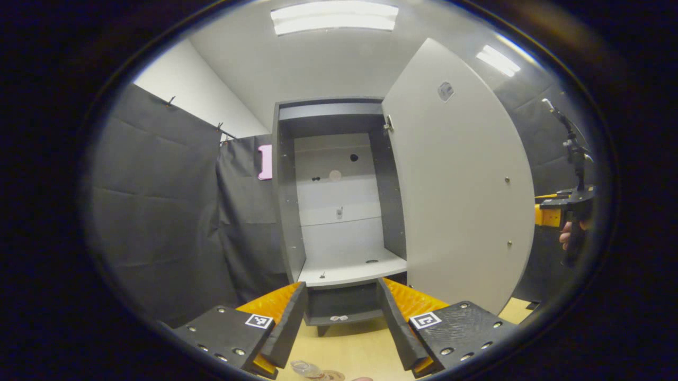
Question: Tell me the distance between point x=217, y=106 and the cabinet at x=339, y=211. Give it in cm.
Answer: Roughly 201.8 centimeters.

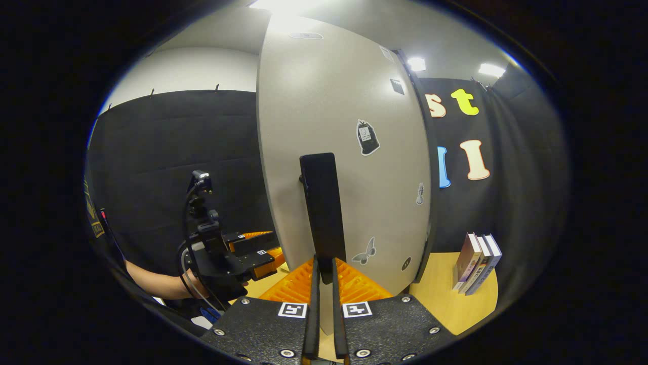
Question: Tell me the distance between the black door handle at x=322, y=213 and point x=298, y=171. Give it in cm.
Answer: Roughly 3.9 centimeters.

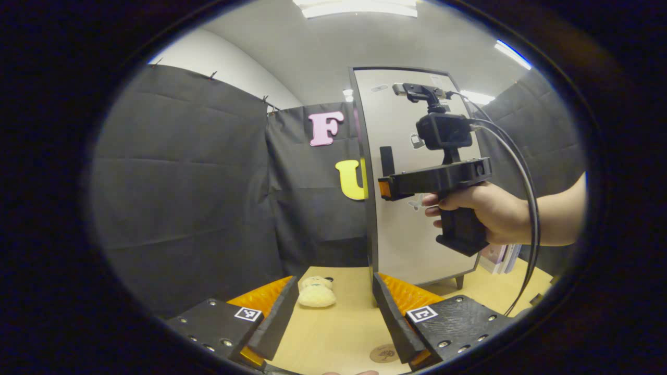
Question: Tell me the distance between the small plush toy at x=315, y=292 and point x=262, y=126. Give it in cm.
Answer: Roughly 133.5 centimeters.

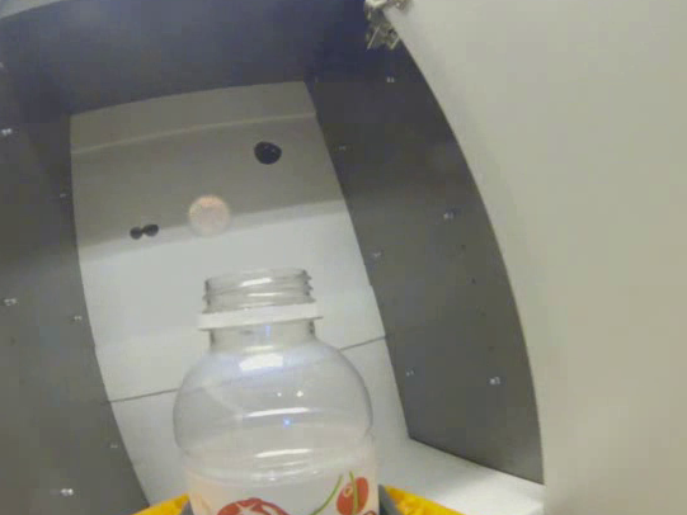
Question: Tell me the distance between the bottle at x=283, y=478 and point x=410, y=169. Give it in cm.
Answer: Roughly 32.9 centimeters.

